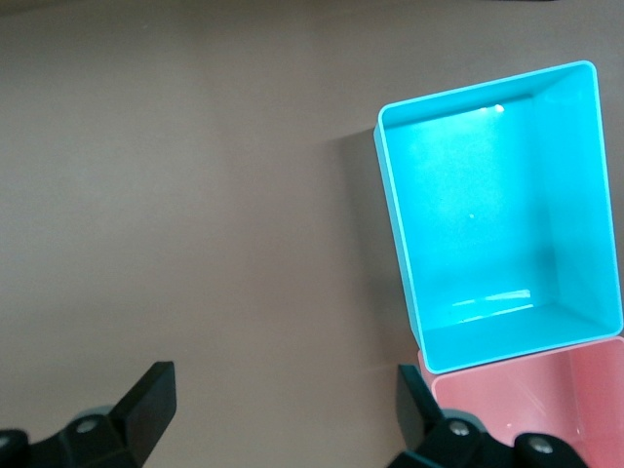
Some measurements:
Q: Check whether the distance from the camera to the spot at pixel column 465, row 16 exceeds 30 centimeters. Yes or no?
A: Yes.
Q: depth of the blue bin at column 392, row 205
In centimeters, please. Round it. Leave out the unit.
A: 47
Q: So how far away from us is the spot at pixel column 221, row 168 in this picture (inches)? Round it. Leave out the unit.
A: 20
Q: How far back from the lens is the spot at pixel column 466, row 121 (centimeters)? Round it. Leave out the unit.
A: 51
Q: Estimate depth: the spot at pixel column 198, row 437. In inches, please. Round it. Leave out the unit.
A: 23
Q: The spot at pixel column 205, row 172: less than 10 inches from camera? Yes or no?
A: No.
